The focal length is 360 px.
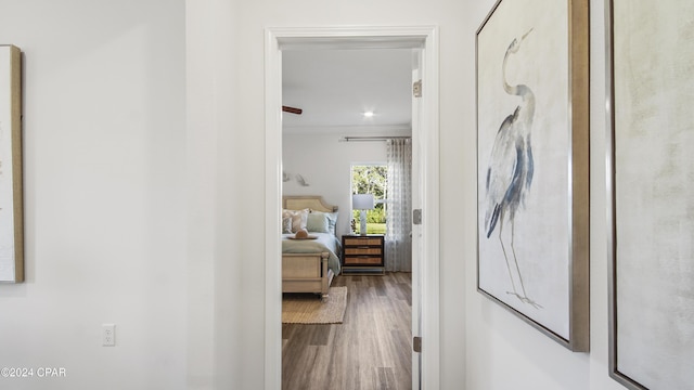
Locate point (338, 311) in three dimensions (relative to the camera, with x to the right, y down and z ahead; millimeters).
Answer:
(-90, 1291, 3971)

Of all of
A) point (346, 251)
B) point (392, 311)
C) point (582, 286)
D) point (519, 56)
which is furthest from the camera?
point (346, 251)

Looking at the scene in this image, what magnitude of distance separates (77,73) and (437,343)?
2339mm

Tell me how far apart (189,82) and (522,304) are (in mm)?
1429

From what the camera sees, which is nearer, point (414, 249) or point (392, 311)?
point (414, 249)

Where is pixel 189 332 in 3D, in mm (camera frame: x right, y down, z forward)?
(-621, 540, 1411)

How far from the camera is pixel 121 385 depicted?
1901 millimetres

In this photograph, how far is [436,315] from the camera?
180 centimetres

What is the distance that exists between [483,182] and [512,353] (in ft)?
2.11

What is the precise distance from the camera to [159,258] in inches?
74.2

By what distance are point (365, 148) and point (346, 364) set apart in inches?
171

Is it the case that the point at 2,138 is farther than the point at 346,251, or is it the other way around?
the point at 346,251

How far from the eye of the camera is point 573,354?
2.99 ft

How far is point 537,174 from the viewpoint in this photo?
3.31ft

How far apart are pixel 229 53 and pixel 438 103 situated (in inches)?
41.0

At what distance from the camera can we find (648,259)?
2.07ft

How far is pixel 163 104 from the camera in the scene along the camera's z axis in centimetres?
187

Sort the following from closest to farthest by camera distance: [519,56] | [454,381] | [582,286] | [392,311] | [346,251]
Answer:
1. [582,286]
2. [519,56]
3. [454,381]
4. [392,311]
5. [346,251]

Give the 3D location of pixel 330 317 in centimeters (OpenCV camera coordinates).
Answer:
(-18, 128, 374)

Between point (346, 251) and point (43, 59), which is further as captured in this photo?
point (346, 251)

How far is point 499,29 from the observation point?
1308 mm

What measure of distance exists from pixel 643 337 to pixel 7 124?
265 cm

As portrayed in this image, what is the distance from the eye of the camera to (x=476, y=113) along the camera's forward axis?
1.57 meters
